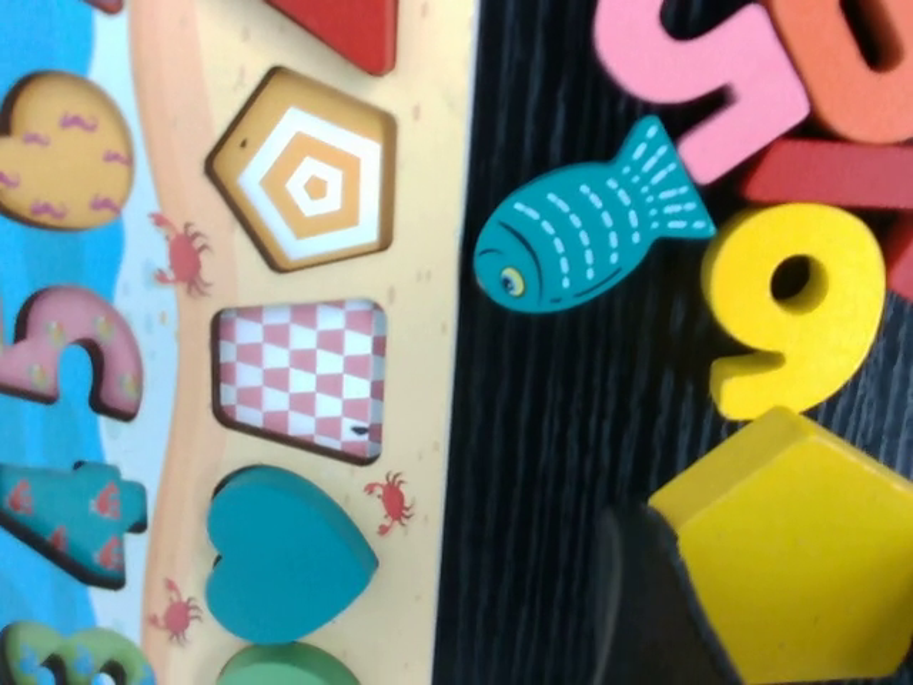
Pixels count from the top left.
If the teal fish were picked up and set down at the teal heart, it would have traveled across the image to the left.
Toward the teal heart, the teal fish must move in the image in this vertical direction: down.
